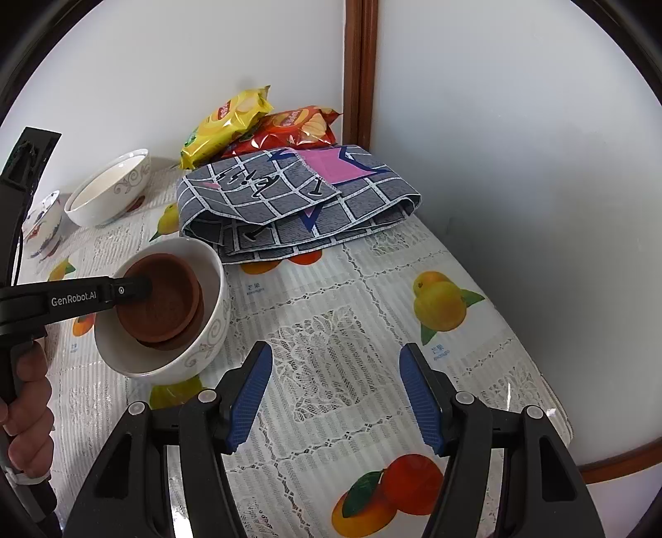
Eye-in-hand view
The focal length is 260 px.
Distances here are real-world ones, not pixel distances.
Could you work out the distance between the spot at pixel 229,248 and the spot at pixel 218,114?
Approximately 11.6 inches.
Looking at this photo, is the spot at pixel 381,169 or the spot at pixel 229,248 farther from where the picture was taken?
The spot at pixel 381,169.
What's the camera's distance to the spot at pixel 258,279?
Approximately 9.2 inches.
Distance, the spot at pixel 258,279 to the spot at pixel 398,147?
Approximately 15.9 inches.
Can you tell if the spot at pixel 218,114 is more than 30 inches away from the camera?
Nope.
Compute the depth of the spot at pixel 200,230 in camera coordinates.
Approximately 8.6 inches.
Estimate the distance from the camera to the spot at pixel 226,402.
Approximately 2.6 inches.
